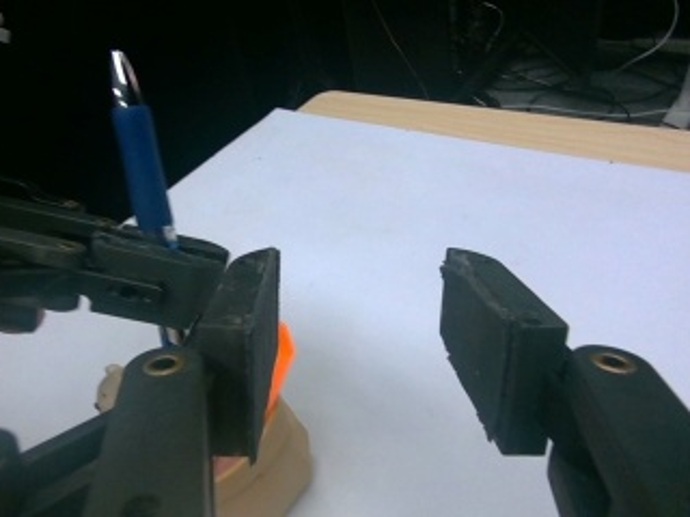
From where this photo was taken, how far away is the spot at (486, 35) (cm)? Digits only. 180.2
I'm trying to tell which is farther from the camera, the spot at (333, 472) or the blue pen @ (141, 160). spot at (333, 472)
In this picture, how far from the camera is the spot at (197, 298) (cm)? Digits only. 14.6
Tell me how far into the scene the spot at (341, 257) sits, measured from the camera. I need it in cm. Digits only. 38.4
